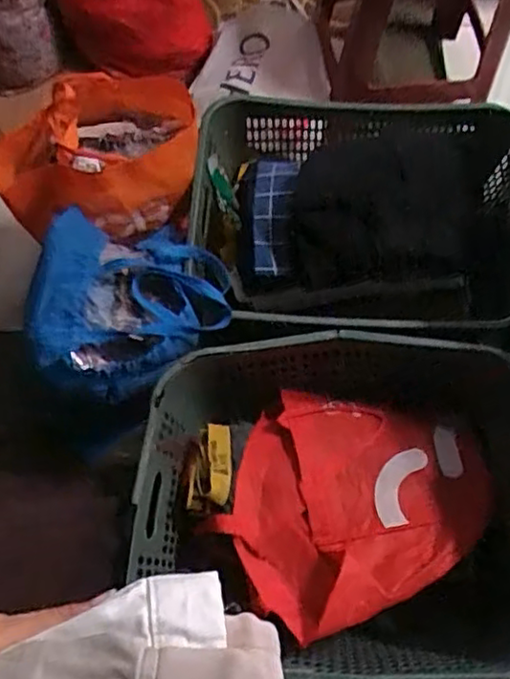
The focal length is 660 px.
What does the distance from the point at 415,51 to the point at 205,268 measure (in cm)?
113.5

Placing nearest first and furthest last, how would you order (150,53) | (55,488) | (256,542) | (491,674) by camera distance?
1. (491,674)
2. (256,542)
3. (55,488)
4. (150,53)

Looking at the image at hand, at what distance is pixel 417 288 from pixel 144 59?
3.329ft

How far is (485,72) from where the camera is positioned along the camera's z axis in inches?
58.71

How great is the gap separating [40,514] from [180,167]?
76.7cm

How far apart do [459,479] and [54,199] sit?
31.09 inches

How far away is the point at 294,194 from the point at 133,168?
0.255 meters

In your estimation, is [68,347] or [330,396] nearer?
[68,347]

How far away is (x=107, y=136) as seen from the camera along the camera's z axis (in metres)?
1.170

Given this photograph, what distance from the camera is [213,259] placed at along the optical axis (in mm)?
1054

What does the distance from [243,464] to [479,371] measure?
1.250 ft

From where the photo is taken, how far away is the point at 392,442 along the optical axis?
40.39 inches

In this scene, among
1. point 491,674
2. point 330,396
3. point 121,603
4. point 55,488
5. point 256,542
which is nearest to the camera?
point 121,603

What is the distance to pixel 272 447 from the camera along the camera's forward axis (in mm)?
1007

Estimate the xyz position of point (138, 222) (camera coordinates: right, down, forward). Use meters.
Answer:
(-0.195, -0.195, 1.130)

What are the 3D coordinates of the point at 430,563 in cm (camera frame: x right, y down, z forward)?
(25.1, 32.2, 91.8)

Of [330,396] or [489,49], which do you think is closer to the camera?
[330,396]

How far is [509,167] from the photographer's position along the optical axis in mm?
1189

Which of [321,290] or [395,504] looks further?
[321,290]

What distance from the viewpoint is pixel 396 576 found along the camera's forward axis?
2.944 ft

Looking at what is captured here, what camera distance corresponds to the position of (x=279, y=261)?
1079 millimetres

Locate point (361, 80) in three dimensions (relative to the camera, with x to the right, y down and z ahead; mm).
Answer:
(237, -569, 1481)

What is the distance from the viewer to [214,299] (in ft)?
3.335
